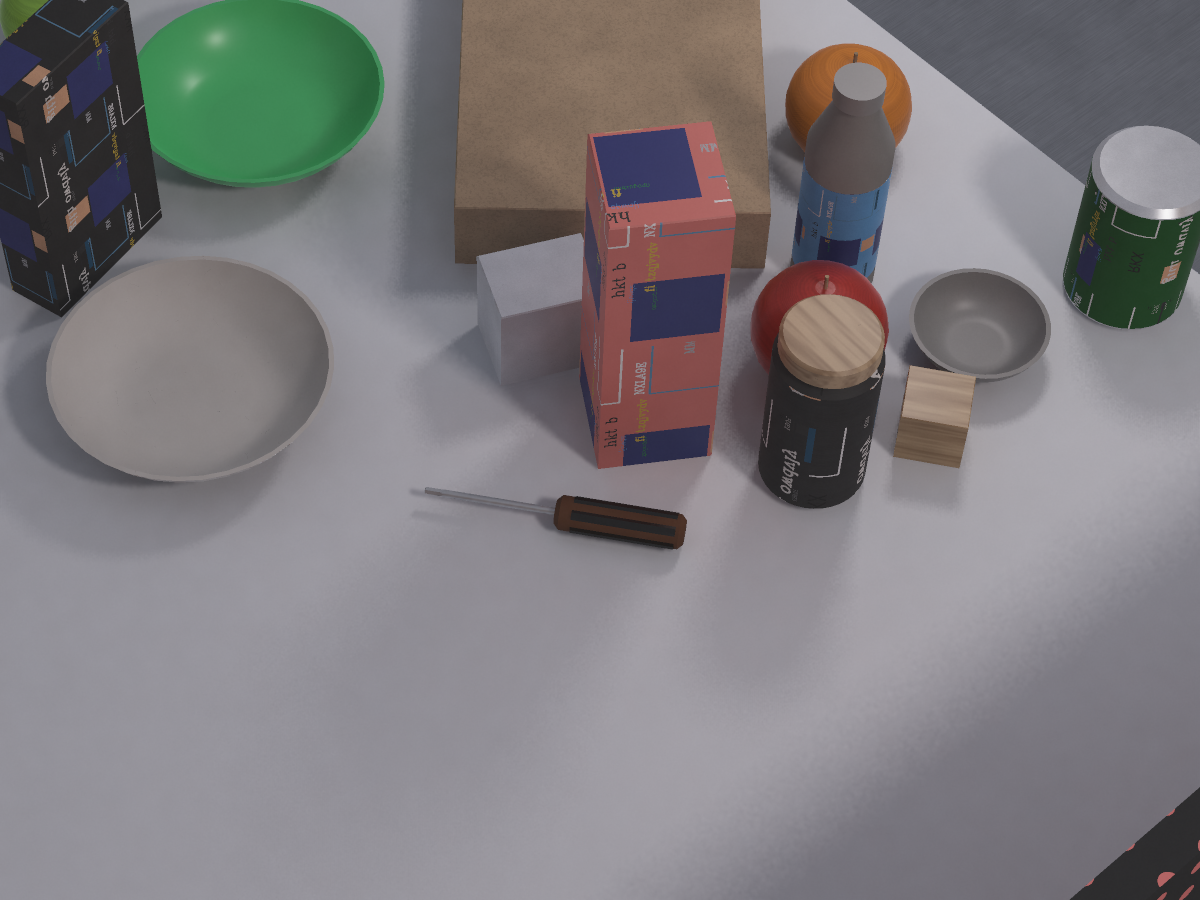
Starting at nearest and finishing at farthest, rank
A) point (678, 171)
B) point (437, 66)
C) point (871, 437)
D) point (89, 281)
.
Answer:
1. point (678, 171)
2. point (871, 437)
3. point (89, 281)
4. point (437, 66)

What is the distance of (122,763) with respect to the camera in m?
1.437

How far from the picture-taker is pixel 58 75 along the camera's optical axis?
1.491m

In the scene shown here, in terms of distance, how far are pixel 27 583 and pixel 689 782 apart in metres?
0.390

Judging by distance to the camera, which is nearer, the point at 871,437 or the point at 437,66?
the point at 871,437

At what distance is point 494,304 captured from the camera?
5.095 ft

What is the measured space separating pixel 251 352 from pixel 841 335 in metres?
0.369

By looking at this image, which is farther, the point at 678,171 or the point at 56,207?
the point at 56,207

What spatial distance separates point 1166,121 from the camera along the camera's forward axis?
105.88 inches

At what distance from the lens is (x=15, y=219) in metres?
1.562

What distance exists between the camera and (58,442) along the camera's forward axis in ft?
5.126

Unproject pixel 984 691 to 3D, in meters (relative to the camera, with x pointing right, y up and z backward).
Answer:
(0.213, -0.134, -1.479)

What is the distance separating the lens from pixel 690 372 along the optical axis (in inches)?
59.07

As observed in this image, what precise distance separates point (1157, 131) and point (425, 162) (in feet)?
1.500

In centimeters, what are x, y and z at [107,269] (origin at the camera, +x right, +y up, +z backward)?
(-30.2, 11.1, -163.8)

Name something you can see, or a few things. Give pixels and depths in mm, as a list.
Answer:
- box [532,308]: 1549 mm
- block [934,416]: 1542 mm

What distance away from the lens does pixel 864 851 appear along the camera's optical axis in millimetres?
1418

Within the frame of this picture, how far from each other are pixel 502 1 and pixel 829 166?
0.934 feet
